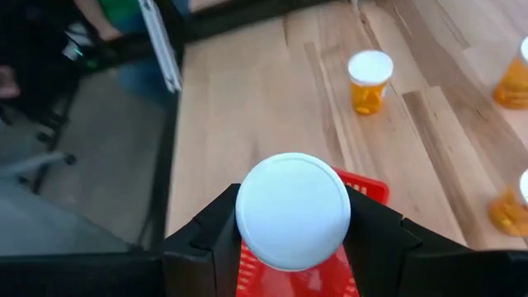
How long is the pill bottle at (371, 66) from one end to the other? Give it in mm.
around 75 mm
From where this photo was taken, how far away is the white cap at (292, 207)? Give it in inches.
around 3.2 in
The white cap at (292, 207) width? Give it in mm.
around 35 mm
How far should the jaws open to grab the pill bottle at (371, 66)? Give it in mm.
around 36 mm
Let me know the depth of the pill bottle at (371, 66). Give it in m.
around 0.283 m
